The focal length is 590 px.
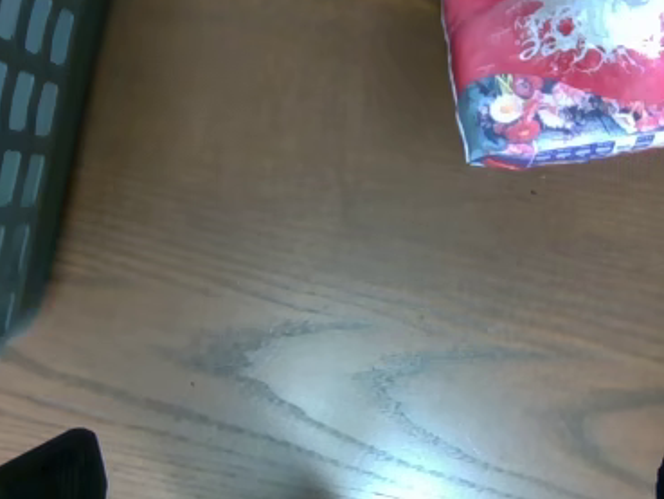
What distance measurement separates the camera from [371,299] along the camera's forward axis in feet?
1.107

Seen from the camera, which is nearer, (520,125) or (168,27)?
(520,125)

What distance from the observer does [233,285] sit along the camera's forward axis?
0.348m

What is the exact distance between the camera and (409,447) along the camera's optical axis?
0.339 m

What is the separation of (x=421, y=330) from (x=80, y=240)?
210 millimetres

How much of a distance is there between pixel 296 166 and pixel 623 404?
232mm

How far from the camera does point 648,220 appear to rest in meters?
0.314

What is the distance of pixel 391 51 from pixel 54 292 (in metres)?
0.245

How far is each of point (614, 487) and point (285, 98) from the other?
294 millimetres

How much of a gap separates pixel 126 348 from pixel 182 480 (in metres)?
0.086

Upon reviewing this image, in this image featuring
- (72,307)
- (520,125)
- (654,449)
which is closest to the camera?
(520,125)

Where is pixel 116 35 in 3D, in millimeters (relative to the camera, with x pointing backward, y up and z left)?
(-351, 125, 125)

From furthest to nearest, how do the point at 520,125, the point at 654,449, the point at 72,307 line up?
the point at 72,307, the point at 654,449, the point at 520,125

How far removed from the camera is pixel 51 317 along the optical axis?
1.196ft

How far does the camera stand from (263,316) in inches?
13.65

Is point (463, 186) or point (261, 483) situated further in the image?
point (261, 483)

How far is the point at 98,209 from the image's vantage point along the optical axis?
357 millimetres

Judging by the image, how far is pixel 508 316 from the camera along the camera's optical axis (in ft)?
1.074

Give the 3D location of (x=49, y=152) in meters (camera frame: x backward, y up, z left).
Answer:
(-0.317, 0.051, 0.147)

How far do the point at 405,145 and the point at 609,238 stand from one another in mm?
126

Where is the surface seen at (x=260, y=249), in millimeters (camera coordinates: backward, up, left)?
(-345, 0, 41)

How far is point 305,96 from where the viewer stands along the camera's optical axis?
1.107 ft

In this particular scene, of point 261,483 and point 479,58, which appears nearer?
point 479,58
